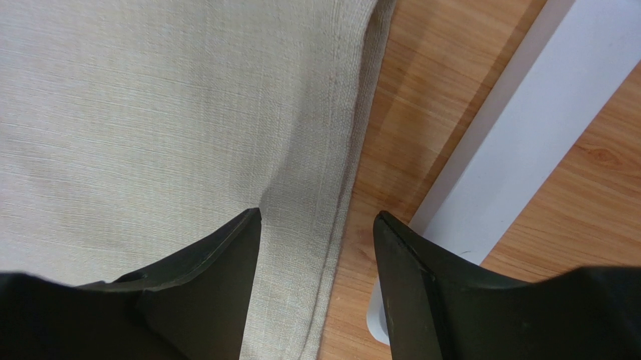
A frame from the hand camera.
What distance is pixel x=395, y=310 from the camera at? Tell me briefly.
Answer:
The camera depth at pixel x=395, y=310 is 0.106 m.
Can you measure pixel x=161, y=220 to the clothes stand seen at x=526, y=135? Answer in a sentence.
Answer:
A straight line from pixel x=161, y=220 to the clothes stand seen at x=526, y=135 would be 0.170 m long.
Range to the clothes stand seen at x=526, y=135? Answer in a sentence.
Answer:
The distance from the camera to the clothes stand seen at x=526, y=135 is 0.114 m.
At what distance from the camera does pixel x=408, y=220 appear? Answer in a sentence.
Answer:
The estimated depth of pixel x=408, y=220 from the camera is 0.153 m.
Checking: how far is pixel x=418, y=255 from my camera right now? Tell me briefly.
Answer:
In camera coordinates, pixel x=418, y=255 has a depth of 0.090 m.
